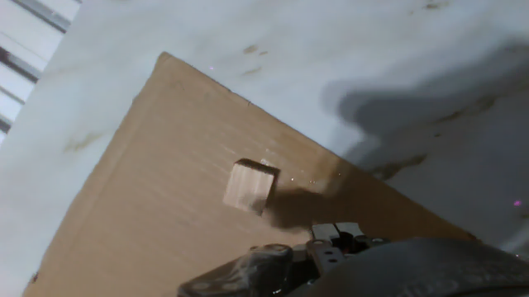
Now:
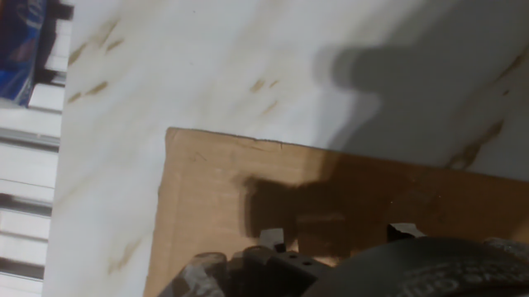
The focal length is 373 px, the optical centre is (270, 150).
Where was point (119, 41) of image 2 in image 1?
out of view
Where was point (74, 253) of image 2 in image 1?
[43, 122]
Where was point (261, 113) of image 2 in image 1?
[243, 72]
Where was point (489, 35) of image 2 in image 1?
[442, 86]
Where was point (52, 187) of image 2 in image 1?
[46, 60]
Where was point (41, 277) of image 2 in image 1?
[6, 132]
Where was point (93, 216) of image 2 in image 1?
[71, 98]
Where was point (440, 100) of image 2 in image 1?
[385, 120]
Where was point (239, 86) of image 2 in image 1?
[235, 42]
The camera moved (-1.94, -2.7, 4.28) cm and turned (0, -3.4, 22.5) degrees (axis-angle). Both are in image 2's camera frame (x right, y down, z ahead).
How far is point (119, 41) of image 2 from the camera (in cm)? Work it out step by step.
Same point in image 1: out of view, so can't triangulate
Estimated depth ≈ 24.9 cm
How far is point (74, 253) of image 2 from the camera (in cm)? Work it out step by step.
Same point in image 1: (43, 122)
Lens distortion: small
Corrected for the turn = (43, 122) rotated by (0, 3.4, -22.5) degrees = (78, 205)
Shift in y = 205 - 253 = -48 px
Pixels from centre = 205 - 150 = 55 px
Depth = (focal length × move down - pixels from centre × move ahead) / shift = (373 × (-2.7) - 55 × 4.28) / (-48) = (-1007.1 - 235.4) / (-48) = -1242.5 / (-48) = 25.9 cm
